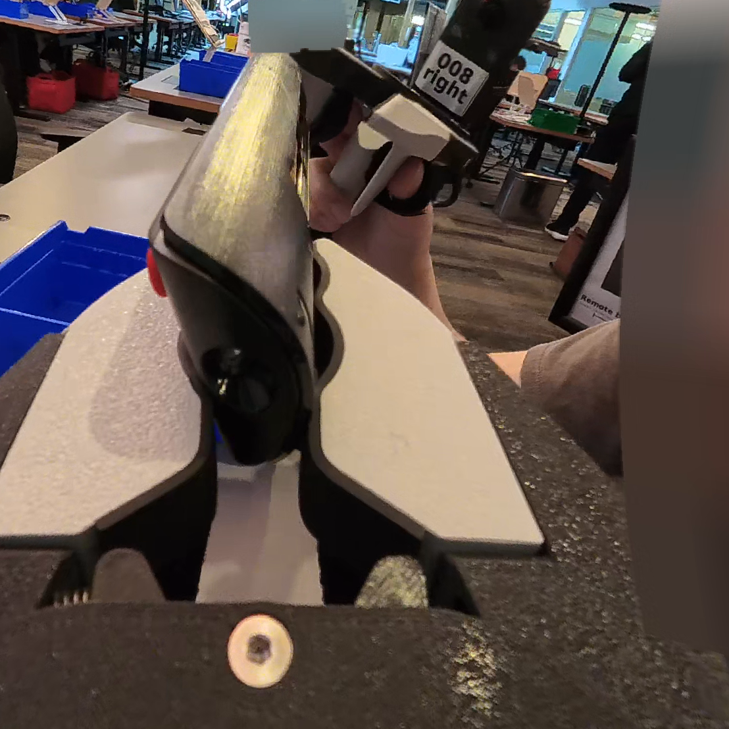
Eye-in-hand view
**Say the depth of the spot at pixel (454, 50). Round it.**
It's roughly 12 in from the lens.

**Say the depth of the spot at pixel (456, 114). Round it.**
It's roughly 13 in from the lens.

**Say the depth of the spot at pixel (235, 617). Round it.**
It's roughly 2 in from the lens.

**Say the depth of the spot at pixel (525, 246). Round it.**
It's roughly 155 in from the lens.

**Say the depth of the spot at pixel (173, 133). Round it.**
It's roughly 62 in from the lens.

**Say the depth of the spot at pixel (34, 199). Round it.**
It's roughly 35 in from the lens.

